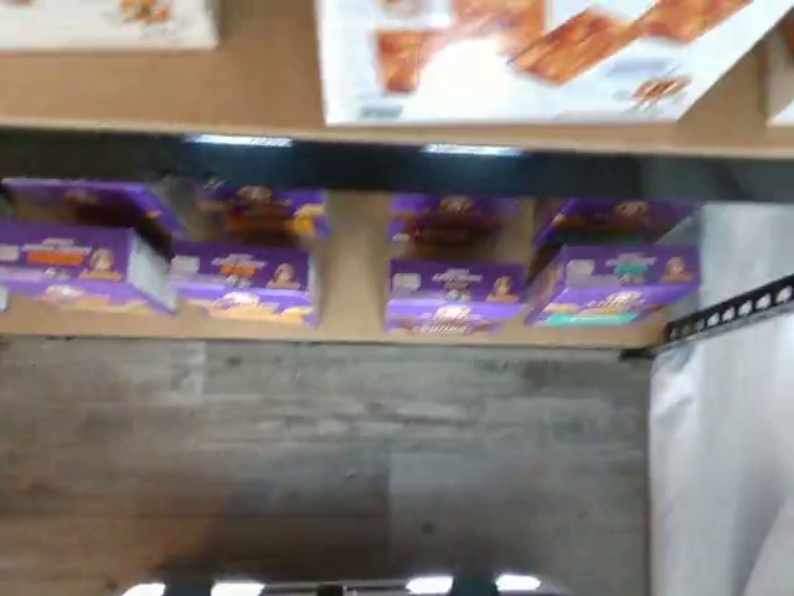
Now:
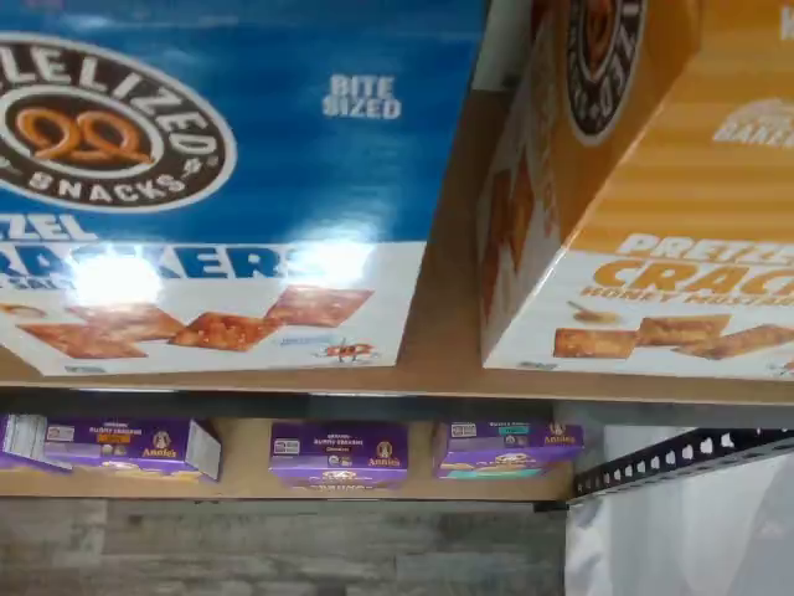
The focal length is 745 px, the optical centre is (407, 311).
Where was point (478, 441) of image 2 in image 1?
[595, 278]
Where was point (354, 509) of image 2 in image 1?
[443, 355]
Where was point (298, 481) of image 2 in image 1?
[404, 320]
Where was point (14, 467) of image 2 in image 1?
[127, 303]
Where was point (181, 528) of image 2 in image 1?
[278, 370]
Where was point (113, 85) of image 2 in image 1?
out of view
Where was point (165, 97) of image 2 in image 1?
out of view
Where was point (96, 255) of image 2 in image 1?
out of view
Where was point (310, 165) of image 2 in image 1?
out of view
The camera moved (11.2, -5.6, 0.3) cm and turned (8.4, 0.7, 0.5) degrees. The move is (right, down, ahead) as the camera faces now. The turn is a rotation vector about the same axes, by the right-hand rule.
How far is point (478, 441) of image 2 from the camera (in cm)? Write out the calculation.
In image 1: (595, 278)
Lens distortion: small
Corrected for the turn = (595, 278) rotated by (-8.4, -0.7, -0.5) degrees = (586, 386)
Parallax in x = 586 - 478 = 108 px
Pixels from centre = 586 - 407 = 179 px
Depth = (focal length · move right - pixels from centre · move ahead) / parallax = (745 · 11.2 - 179 · 0.3) / 108 = (8344 - 53.7) / 108 = 8290.3 / 108 = 76.8 cm
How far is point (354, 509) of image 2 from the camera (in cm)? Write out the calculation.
In image 1: (443, 355)
Lens distortion: small
Corrected for the turn = (443, 355) rotated by (-8.4, -0.7, -0.5) degrees = (435, 466)
Parallax in x = 435 - 354 = 81 px
Pixels from centre = 435 - 407 = 28 px
Depth = (focal length · move right - pixels from centre · move ahead) / parallax = (745 · 11.2 - 28 · 0.3) / 81 = (8344 - 8.4) / 81 = 8335.6 / 81 = 102.9 cm
